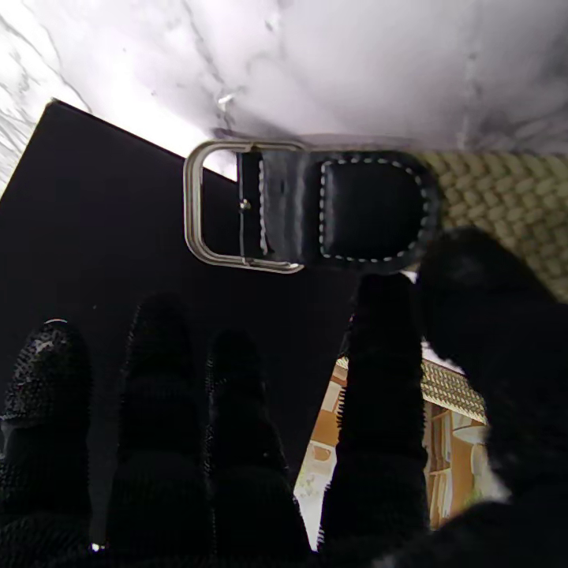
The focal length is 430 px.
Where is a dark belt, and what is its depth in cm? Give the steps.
Pixel: (338, 206)
Opposite edges: (308, 265), (313, 150)
Span in pixels = sqrt((313 - 308)**2 + (265 - 150)**2) = 115 px
True span ~ 3.2 cm
Depth = focal length * true span / span in pixels = 430 * 3.2 / 115 = 12.0 cm
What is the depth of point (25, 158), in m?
0.159
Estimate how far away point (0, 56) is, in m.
0.147
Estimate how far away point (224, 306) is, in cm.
16.6
